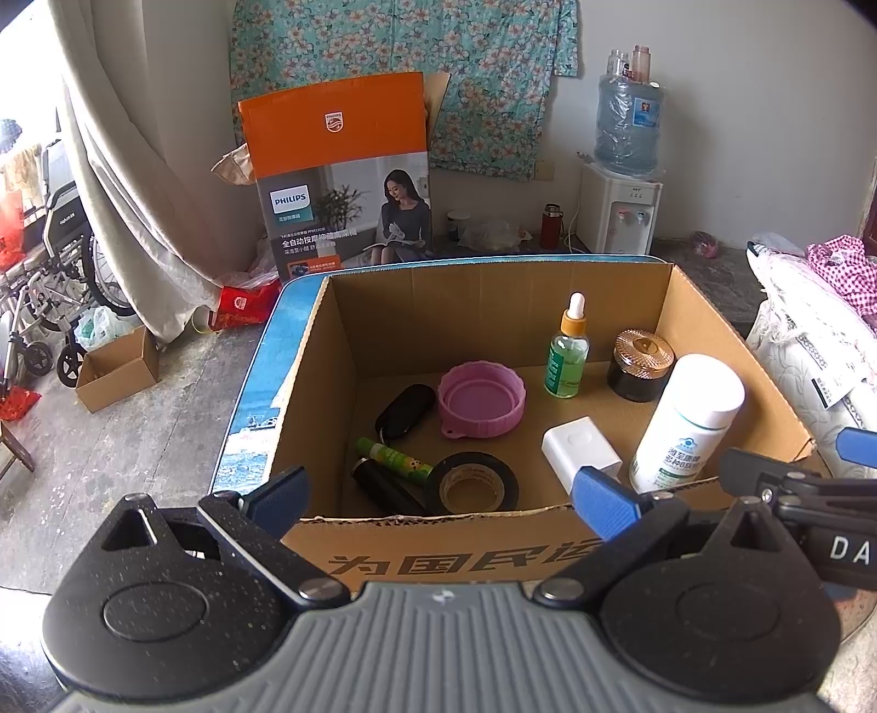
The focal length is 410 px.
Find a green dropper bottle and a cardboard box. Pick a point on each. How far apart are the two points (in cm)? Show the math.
Green dropper bottle: pixel (568, 351), depth ≈ 33.0 cm
Cardboard box: pixel (472, 554), depth ≈ 19.1 cm
Difference across the image ≈ 14.2 cm
Depth difference = 33.0 - 19.1 = 13.9 cm
Total distance = √(difference across the image² + depth difference²) = √(14.2² + 13.9²) = 19.9 cm
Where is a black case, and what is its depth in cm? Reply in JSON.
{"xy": [403, 412], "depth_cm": 34.5}
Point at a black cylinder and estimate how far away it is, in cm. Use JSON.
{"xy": [384, 488], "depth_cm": 28.1}
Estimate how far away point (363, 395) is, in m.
0.38
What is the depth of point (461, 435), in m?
0.33
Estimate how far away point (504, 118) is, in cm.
138.0
